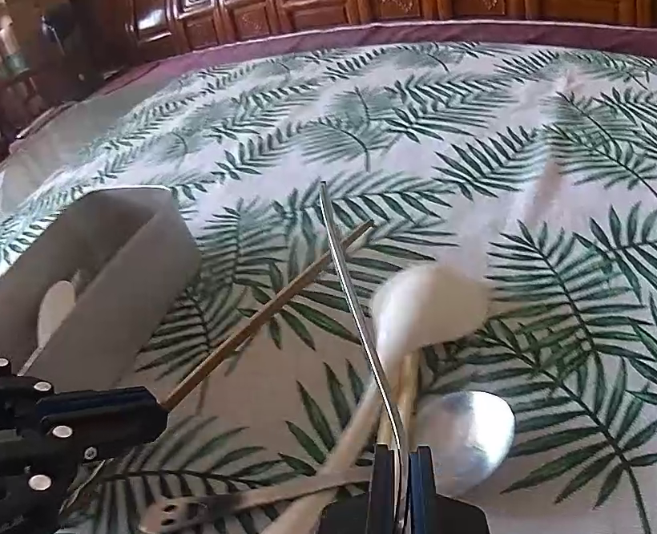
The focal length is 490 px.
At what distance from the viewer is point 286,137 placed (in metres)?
0.445

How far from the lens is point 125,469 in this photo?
8.47 inches

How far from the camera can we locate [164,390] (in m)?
0.248

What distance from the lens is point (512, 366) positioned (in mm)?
201

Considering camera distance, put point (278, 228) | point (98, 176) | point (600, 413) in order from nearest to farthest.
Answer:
point (600, 413) < point (278, 228) < point (98, 176)

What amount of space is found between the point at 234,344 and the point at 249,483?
79mm

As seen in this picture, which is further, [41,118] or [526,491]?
[41,118]

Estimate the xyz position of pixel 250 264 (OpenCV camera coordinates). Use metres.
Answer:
(-0.049, -0.002, 0.308)

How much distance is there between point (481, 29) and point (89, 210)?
3.050 ft

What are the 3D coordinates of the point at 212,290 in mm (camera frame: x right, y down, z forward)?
(-72, 13, 300)

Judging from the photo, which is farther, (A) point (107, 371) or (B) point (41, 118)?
(B) point (41, 118)

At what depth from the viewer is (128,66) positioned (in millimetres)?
1788

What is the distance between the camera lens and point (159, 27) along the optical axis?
5.320ft

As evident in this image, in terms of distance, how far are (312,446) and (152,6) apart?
1.878 meters

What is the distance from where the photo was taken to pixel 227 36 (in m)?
1.492

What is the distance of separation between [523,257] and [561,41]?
2.680ft

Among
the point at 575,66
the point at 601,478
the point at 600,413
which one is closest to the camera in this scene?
the point at 601,478

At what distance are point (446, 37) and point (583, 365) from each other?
37.62 inches

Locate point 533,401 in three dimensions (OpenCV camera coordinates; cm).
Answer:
(8.4, 5.4, 18.6)

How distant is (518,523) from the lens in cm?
14.9

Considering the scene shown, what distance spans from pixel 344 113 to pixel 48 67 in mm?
1738

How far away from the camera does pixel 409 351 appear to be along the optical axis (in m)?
0.203

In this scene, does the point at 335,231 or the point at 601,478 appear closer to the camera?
the point at 601,478
